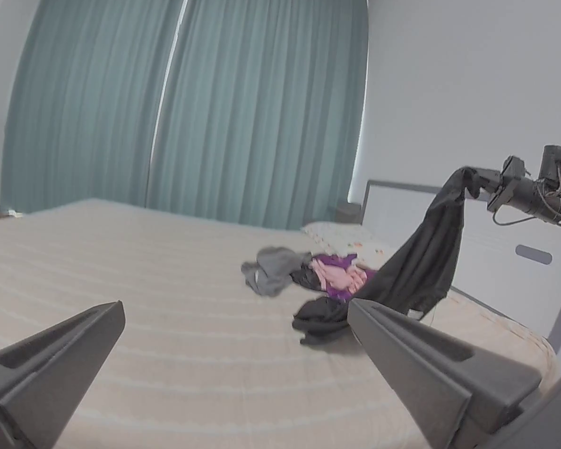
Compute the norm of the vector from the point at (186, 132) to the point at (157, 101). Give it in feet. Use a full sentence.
The point at (186, 132) and the point at (157, 101) sit about 1.2 feet from each other.
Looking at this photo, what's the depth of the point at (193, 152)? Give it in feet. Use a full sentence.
The point at (193, 152) is at a depth of 5.8 feet.
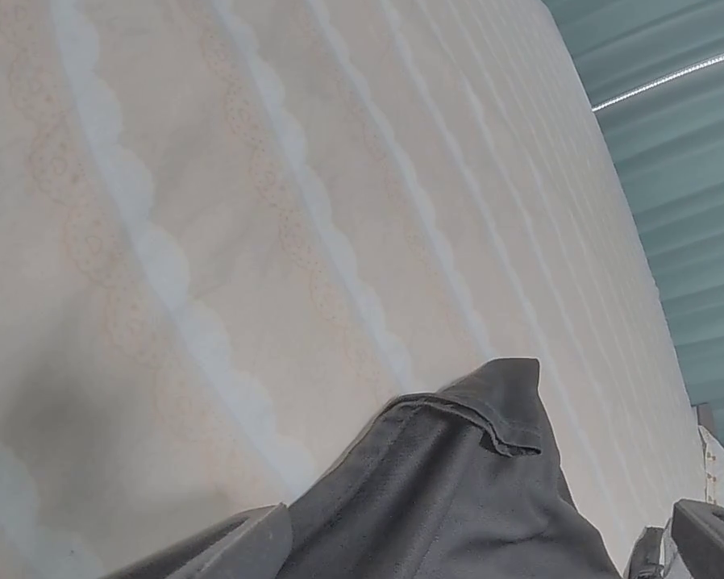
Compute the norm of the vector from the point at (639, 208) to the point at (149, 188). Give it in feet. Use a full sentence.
The point at (639, 208) and the point at (149, 188) sit about 5.1 feet from each other.
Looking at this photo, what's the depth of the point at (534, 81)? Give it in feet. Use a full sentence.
The point at (534, 81) is at a depth of 1.9 feet.
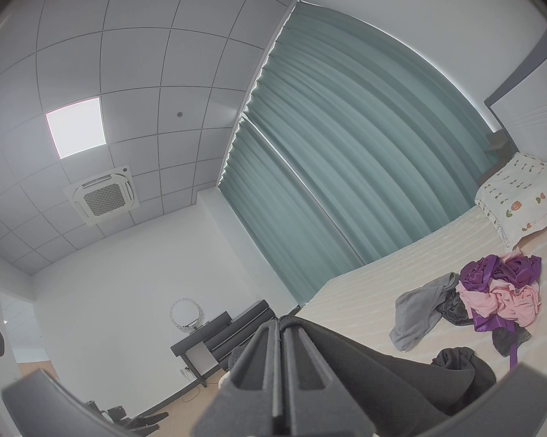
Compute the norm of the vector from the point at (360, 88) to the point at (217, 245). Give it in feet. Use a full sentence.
The point at (360, 88) and the point at (217, 245) sit about 10.4 feet from each other.
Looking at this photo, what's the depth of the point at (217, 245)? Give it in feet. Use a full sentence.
The point at (217, 245) is at a depth of 10.5 feet.
